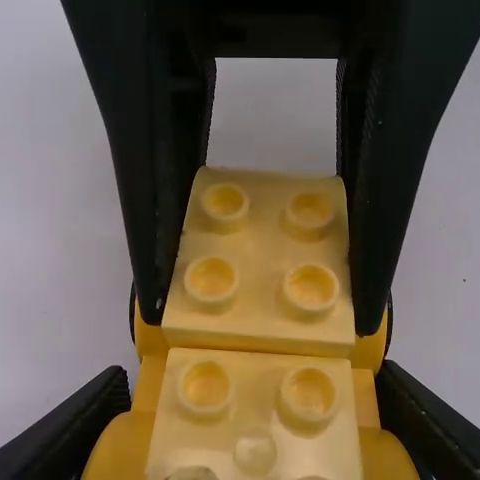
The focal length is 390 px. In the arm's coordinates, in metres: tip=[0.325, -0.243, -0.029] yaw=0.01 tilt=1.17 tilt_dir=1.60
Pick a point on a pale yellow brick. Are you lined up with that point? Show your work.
Pale yellow brick: at (255, 429)
Going straight down, the gripper lands at: (249, 385)
Gap right in the image ~ 0.002 m
Gap up in the image ~ -0.019 m
Image right, in the arm's axes = (cos(yaw), sin(yaw)) = (cos(0.01), sin(0.01)) = (1.000, 0.010)
Image up, in the arm's axes = (-sin(yaw), cos(yaw)) = (-0.010, 1.000)
Move = gap right * image right + gap up * image up = 0.002 * (1.000, 0.010) + (-0.019) * (-0.010, 1.000) = (0.002, -0.019) m
Target = tip + move = (0.325, -0.243) + (0.002, -0.019) = (0.327, -0.262) m
Distance to move = sqrt(0.002**2 + (-0.019)**2) = 0.019 m
Lined up (within 0.02 m)? 0.019 < 0.02, so yes
